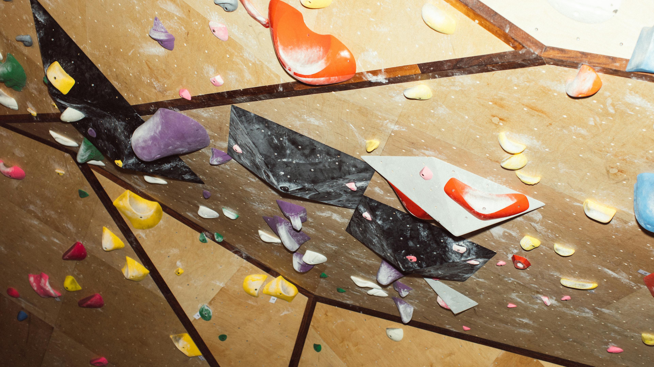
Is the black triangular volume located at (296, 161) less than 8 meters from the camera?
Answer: Yes.
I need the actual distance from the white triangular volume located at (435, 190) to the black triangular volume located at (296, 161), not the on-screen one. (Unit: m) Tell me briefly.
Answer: Approximately 0.87 meters.
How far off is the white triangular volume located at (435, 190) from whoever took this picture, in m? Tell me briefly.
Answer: 3.22 meters from the camera.
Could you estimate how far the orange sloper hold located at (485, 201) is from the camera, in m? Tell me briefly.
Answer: It's roughly 3.13 meters from the lens.
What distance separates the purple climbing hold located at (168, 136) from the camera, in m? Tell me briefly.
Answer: The camera is 3.55 meters from the purple climbing hold located at (168, 136).
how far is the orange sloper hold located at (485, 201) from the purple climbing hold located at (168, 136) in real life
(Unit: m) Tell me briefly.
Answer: Around 1.96 meters, point to point.
